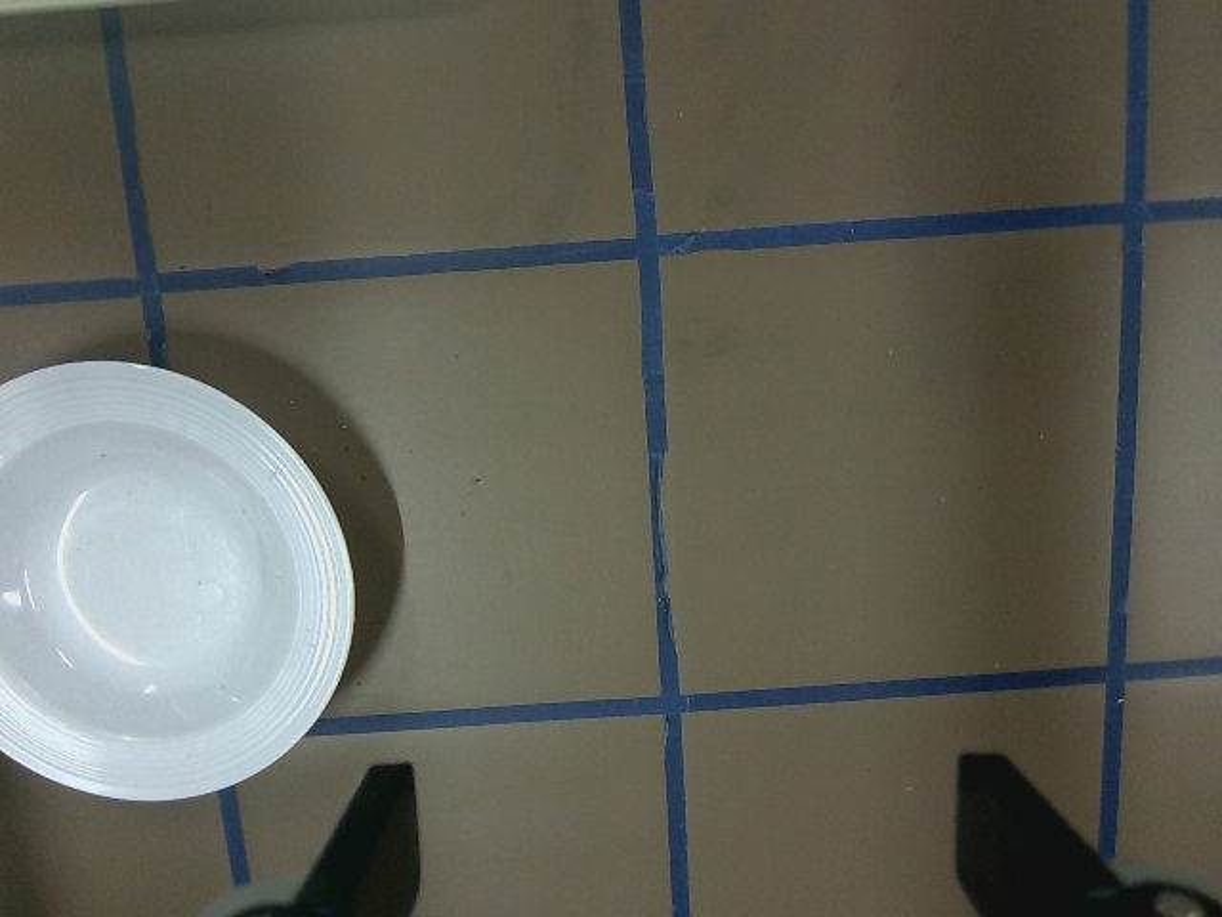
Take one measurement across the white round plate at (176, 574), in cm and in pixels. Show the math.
True span ≈ 21.5 cm
Edges: (176, 375), (176, 797)
Span in the image = 797 - 375 = 422 px
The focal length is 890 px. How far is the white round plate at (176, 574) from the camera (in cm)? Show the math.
Depth = focal length × true span / span in the image = 890 × 21.5 / 422 = 45.3 cm
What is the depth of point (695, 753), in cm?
48.2
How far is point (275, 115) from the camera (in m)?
0.42
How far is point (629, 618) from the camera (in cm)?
46.8
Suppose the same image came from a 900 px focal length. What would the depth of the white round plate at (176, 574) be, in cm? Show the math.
Depth = focal length × true span / span in the image = 900 × 21.5 / 422 = 45.9 cm
